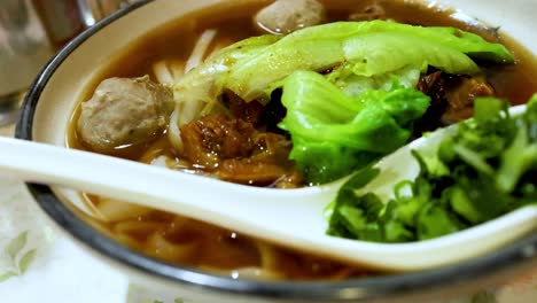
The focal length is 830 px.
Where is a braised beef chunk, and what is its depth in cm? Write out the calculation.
Location: (239, 152)
Endpoints: (181, 131), (301, 178)
Apparent span = sqrt((301 - 181)^2 + (178 - 131)^2) = 129 px
Actual span: about 4.1 cm
Depth = focal length * actual span / apparent span = 830 * 4.1 / 129 = 26.4 cm
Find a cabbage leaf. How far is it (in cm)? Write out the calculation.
Location: (344, 124)
Endpoints: (279, 126), (423, 113)
Apparent span = sqrt((423 - 279)^2 + (126 - 113)^2) = 145 px
Actual span: about 4.3 cm
Depth = focal length * actual span / apparent span = 830 * 4.3 / 145 = 24.6 cm
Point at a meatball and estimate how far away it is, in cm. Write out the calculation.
Location: (124, 113)
Endpoints: (78, 131), (172, 94)
Apparent span = sqrt((172 - 78)^2 + (131 - 94)^2) = 101 px
Actual span: about 3.3 cm
Depth = focal length * actual span / apparent span = 830 * 3.3 / 101 = 27.1 cm
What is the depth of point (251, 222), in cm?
22.7
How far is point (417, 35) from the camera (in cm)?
29.0
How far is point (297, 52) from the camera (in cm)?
28.5
